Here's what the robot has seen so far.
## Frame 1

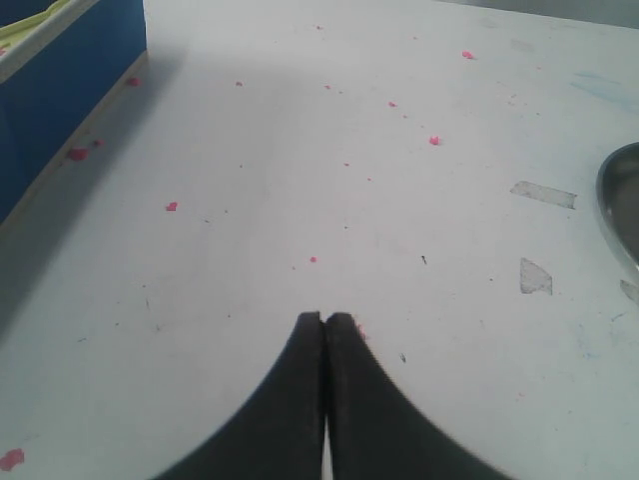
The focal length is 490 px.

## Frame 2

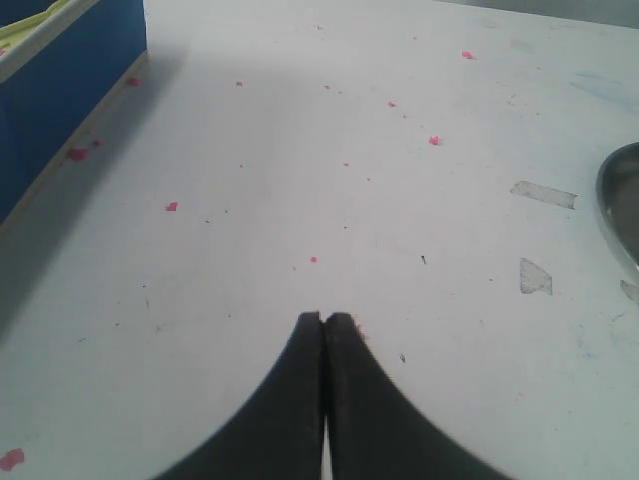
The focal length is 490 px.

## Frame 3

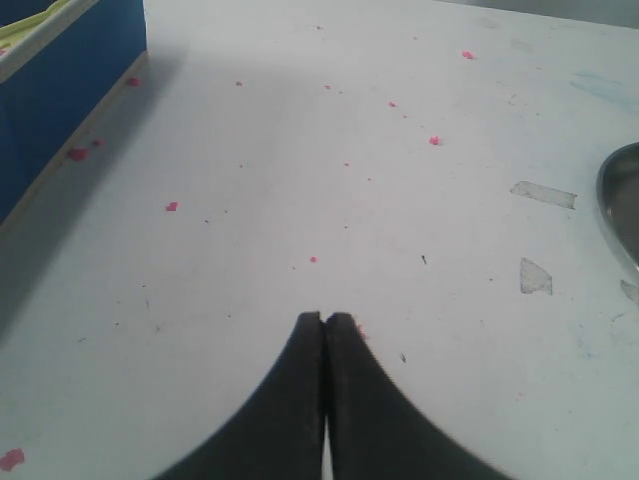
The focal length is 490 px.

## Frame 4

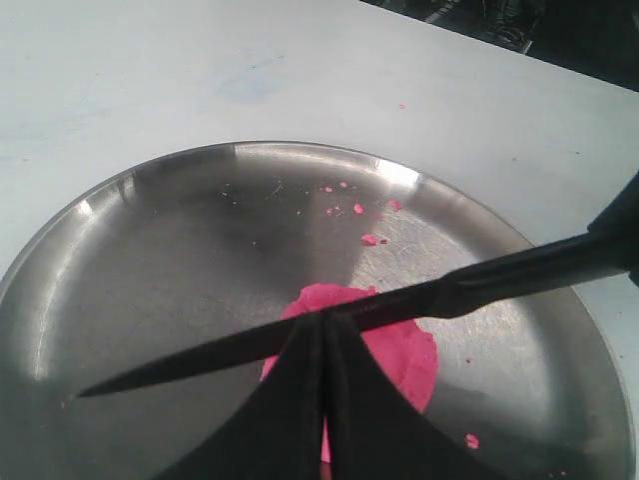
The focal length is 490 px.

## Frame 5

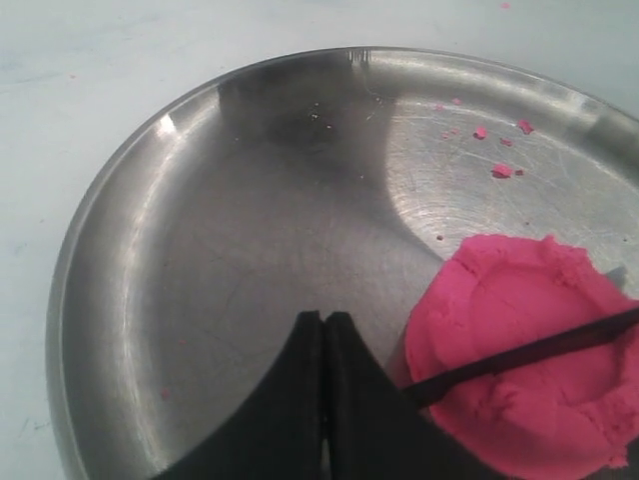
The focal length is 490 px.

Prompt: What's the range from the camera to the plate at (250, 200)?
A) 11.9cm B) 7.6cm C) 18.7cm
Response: C) 18.7cm

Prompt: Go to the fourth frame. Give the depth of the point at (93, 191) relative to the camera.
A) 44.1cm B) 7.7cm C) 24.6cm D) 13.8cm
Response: C) 24.6cm

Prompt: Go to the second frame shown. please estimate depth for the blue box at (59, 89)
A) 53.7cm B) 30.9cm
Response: B) 30.9cm

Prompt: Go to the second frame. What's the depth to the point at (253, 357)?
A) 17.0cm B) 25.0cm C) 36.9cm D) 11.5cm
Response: B) 25.0cm

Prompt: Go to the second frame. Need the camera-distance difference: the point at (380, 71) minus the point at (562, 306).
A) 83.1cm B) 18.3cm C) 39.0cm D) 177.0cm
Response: B) 18.3cm

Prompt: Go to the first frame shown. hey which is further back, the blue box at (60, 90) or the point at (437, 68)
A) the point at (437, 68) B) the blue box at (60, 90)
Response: A) the point at (437, 68)

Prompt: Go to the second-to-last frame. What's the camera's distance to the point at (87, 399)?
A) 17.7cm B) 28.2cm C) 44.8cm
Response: A) 17.7cm

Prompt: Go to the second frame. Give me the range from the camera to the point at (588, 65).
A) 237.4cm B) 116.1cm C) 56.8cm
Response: C) 56.8cm

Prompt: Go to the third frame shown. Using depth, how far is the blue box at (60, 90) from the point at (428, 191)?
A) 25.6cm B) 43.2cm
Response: A) 25.6cm

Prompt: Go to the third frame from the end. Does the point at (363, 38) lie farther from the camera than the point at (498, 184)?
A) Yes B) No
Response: A) Yes

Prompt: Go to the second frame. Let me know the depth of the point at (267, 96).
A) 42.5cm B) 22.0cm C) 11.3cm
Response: A) 42.5cm

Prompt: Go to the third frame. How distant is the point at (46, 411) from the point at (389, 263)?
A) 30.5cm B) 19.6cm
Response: B) 19.6cm

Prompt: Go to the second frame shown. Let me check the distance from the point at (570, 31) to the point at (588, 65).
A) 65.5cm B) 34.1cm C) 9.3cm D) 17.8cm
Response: C) 9.3cm

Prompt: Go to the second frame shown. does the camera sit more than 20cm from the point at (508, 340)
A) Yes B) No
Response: A) Yes

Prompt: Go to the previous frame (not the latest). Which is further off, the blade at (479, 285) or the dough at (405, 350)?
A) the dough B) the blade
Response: A) the dough

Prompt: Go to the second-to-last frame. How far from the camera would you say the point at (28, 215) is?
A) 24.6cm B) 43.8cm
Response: A) 24.6cm

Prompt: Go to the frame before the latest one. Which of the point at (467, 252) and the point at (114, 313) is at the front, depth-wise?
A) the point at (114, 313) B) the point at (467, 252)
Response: A) the point at (114, 313)

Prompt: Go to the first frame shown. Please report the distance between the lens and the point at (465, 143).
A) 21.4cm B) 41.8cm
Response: B) 41.8cm

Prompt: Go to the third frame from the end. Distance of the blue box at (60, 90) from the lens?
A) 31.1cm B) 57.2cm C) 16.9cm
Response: A) 31.1cm

